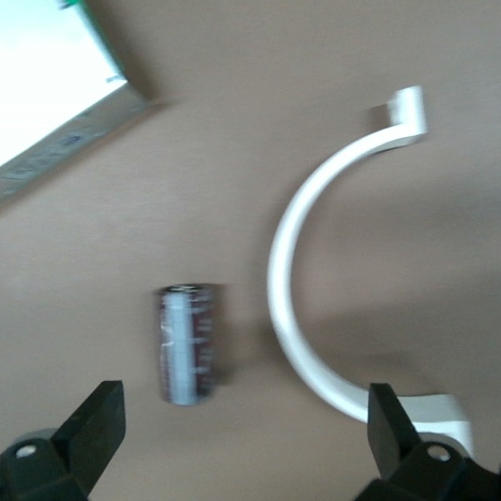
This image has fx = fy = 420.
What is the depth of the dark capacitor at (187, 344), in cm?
22.2
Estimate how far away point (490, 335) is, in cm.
24.2
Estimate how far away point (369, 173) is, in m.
0.235
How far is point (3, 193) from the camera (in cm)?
23.5
